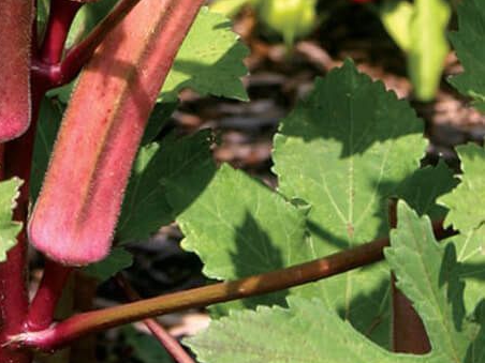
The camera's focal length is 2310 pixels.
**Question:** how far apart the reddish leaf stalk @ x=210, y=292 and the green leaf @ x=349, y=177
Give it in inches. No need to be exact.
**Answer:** 5

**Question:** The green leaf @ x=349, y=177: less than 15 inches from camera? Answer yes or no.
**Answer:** No

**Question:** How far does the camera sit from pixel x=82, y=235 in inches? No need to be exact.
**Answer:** 32

